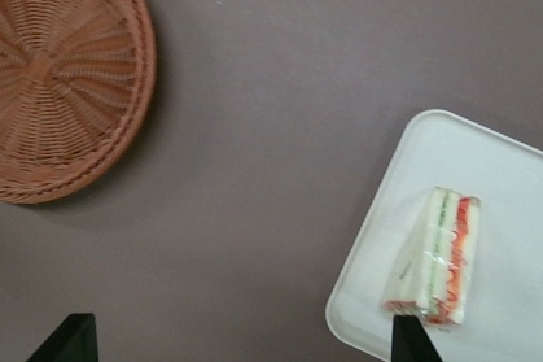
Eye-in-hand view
Q: Test item: indicate whether the sandwich is located left or right of the gripper. Tell me briefly.
A: Right, as far as I can tell.
Q: If the end effector travels 57 centimeters straight along where it's pointed, does it stop short of the sandwich? True or false?
A: false
